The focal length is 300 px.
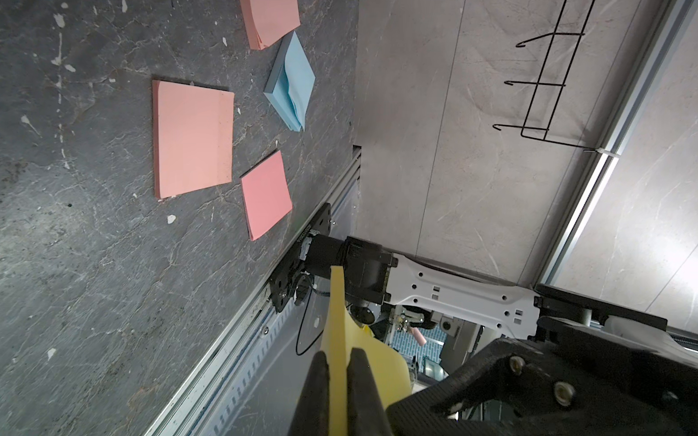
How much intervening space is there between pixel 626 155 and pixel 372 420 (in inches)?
27.60

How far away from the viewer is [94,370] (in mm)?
195

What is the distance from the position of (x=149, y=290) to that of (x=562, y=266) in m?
0.762

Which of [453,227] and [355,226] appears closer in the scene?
[453,227]

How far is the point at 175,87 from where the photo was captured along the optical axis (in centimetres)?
19.8

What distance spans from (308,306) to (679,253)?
0.722m

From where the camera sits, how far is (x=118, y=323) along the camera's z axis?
0.204 meters

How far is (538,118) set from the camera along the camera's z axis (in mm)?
566

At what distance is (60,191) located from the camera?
0.499 ft

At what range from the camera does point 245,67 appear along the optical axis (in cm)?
26.9

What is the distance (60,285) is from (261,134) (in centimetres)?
20.6

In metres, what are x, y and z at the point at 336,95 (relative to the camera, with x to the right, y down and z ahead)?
(-0.022, -0.196, 0.499)

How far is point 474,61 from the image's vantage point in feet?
1.820

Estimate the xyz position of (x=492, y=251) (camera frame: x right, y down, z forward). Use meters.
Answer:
(0.345, 0.074, 0.744)

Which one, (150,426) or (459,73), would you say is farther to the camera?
(459,73)

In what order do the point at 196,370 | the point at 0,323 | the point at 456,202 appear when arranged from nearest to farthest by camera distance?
the point at 0,323
the point at 196,370
the point at 456,202

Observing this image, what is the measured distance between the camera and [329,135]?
510mm

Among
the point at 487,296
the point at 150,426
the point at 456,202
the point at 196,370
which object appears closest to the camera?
the point at 150,426

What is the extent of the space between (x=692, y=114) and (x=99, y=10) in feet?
2.518

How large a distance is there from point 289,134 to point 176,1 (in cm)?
19.1

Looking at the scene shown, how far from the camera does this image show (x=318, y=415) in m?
0.071

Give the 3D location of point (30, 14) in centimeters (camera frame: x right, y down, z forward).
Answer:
(-14.3, -8.5, 12.4)
